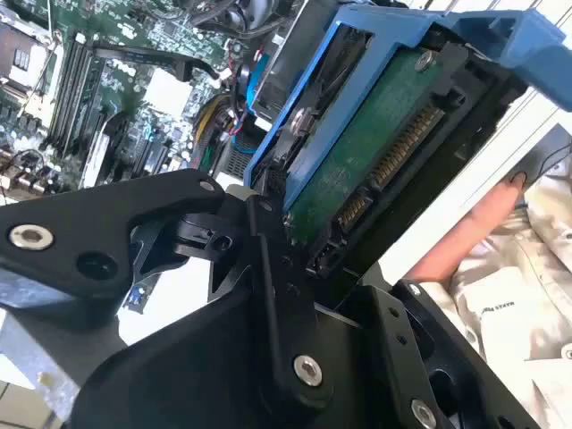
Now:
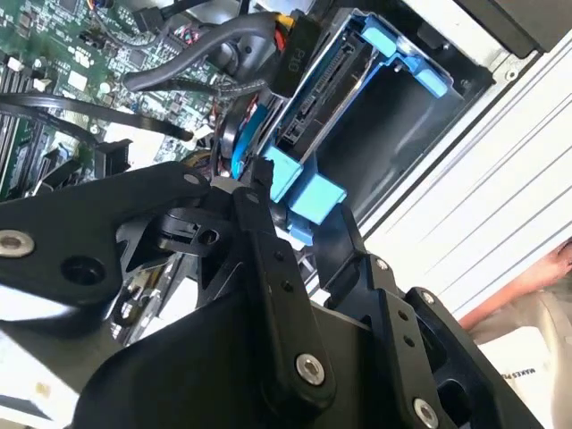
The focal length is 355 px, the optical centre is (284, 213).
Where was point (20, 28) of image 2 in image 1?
[82, 11]
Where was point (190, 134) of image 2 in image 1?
[217, 75]
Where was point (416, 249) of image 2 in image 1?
hidden
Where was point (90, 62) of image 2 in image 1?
[134, 34]
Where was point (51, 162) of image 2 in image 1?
[104, 116]
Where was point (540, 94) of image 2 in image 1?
hidden
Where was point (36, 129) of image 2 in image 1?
[93, 90]
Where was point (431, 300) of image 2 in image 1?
on the gripper
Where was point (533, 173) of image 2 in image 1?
hidden
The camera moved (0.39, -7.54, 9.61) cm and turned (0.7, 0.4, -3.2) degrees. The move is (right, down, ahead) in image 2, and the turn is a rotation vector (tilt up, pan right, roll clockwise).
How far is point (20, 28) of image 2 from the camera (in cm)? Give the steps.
Match in image 1: (82, 11)
Lens distortion: small
Corrected for the turn = (82, 11) rotated by (-0.7, -0.4, 3.2) degrees = (92, 5)
Parallax in x = 92 - 20 = 72 px
Pixels from centre = 92 - 284 = -192 px
Depth = (focal length * move right - pixels from centre * move ahead) / parallax = (355 * 0.39 - (-192) * 9.61) / 72 = (138.45 - (-1845.12)) / 72 = 1983.57 / 72 = 27.5 cm
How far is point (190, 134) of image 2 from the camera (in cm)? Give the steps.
Match in image 1: (217, 75)
Lens distortion: small
Corrected for the turn = (217, 75) rotated by (-0.7, -0.4, 3.2) degrees = (222, 76)
Parallax in y = 76 - 134 = -58 px
Pixels from centre = 76 - 213 = -137 px
Depth = (focal length * move down - pixels from centre * move ahead) / parallax = (355 * (-7.54) - (-137) * 9.61) / (-58) = (-2676.7 - (-1316.57)) / (-58) = -1360.13 / (-58) = 23.5 cm
